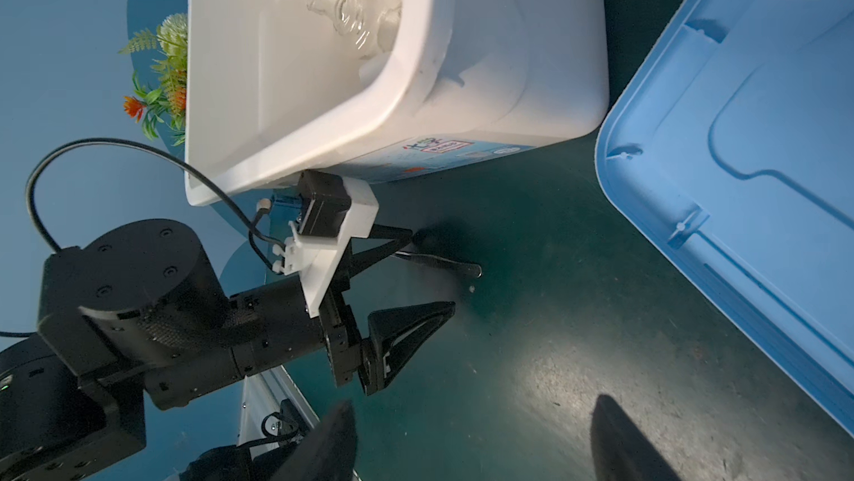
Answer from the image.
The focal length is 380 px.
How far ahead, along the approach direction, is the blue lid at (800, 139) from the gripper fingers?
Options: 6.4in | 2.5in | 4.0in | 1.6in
4.0in
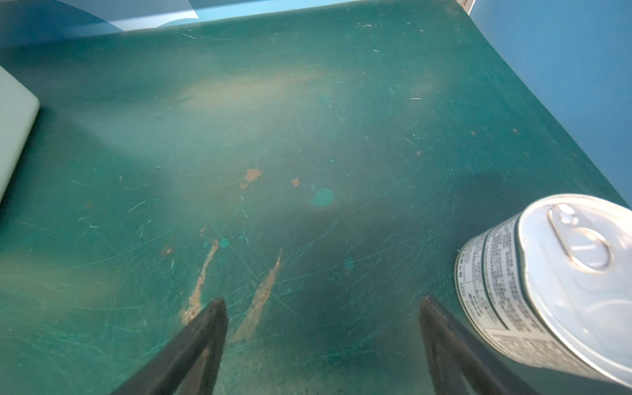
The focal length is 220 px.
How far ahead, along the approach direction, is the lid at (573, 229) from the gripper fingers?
1.0in
